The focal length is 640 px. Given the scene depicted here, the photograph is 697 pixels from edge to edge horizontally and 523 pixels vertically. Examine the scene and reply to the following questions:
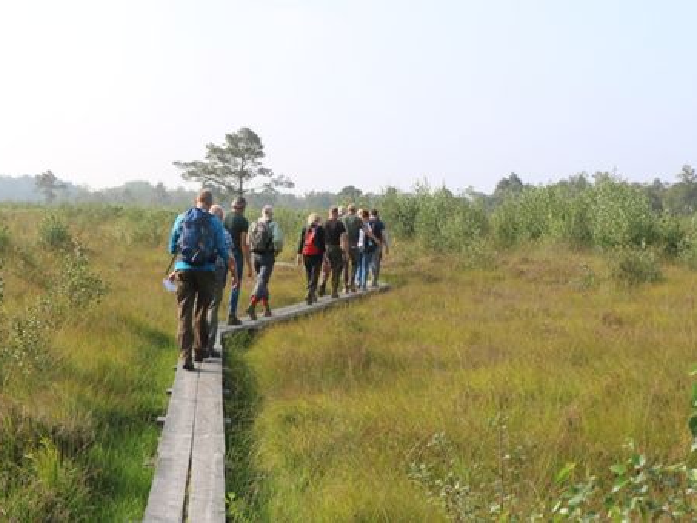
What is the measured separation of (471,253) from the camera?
747 inches

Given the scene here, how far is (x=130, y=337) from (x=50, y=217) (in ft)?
40.6

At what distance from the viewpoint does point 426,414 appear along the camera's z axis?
203 inches

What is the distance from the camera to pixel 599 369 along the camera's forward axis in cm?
668

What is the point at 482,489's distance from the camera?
398 centimetres

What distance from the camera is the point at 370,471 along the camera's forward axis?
13.6 feet

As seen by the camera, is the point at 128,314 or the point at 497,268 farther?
the point at 497,268

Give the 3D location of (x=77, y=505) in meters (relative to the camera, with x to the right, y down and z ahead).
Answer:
(-1.54, 1.39, 3.47)

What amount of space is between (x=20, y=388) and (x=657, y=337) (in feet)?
23.4

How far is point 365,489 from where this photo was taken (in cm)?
381

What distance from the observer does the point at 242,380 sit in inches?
273

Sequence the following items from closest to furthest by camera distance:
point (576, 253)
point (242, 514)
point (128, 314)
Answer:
point (242, 514) → point (128, 314) → point (576, 253)

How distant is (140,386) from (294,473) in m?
2.45

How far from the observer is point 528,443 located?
13.3 ft

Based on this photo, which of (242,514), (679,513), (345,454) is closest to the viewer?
(679,513)

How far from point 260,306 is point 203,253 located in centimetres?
511

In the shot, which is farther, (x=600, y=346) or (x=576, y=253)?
(x=576, y=253)

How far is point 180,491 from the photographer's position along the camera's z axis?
12.5 feet

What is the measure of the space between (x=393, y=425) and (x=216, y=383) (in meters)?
1.95

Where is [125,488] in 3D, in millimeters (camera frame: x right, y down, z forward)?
(-1424, 1456, 3945)

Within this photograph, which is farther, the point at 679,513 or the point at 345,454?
the point at 345,454

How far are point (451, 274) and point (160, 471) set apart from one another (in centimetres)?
1322

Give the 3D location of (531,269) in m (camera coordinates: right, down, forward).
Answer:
(4.50, 0.22, 17.33)
